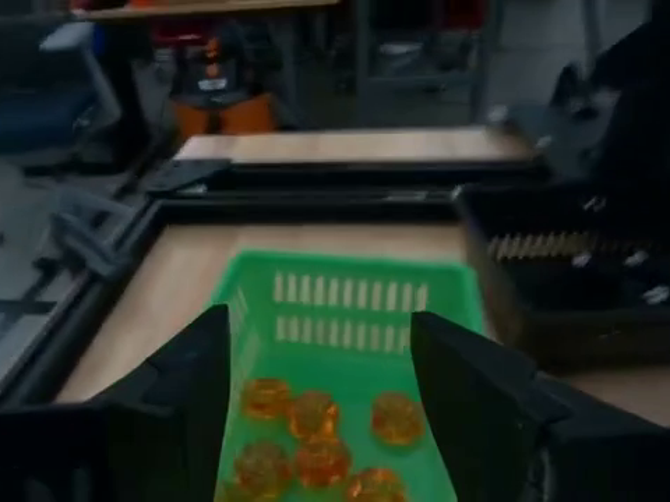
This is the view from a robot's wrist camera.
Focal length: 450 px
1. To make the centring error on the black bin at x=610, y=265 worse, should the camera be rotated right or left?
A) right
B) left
B
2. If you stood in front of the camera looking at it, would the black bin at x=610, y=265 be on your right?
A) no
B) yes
A
